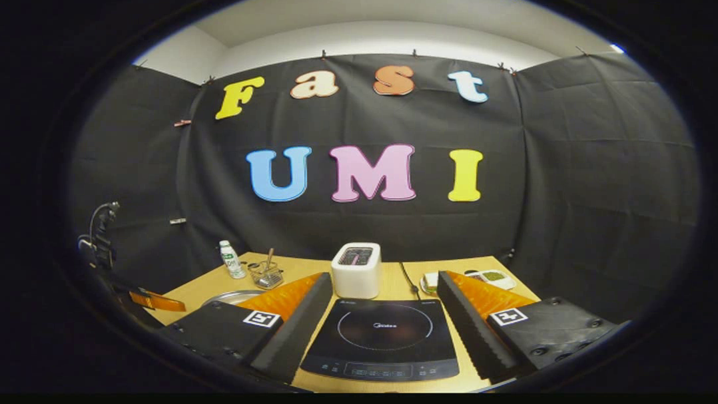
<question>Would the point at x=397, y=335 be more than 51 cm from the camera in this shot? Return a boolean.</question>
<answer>False</answer>
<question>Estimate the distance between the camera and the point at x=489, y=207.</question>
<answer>From the viewpoint of this photo, the point at x=489, y=207 is 73.5 cm away.</answer>
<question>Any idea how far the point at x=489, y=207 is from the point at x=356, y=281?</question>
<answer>The estimated distance from the point at x=356, y=281 to the point at x=489, y=207 is 65.5 cm.</answer>
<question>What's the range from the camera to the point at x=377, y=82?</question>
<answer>The camera sees the point at x=377, y=82 at a depth of 71.6 cm.</answer>
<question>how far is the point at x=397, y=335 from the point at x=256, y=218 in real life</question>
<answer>The Euclidean distance from the point at x=256, y=218 to the point at x=397, y=335 measures 81.9 cm.</answer>
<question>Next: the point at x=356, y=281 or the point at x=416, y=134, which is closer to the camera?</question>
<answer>When the point at x=356, y=281 and the point at x=416, y=134 are compared by distance to the camera, the closer is the point at x=356, y=281.</answer>
